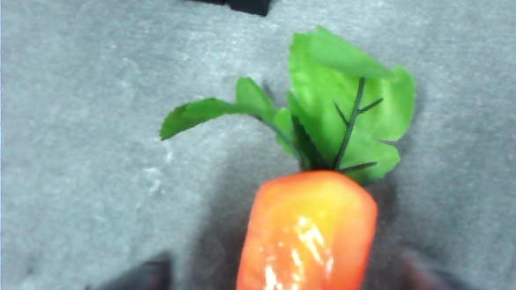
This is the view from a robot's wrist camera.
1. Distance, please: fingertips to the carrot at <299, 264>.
about 2.9 cm
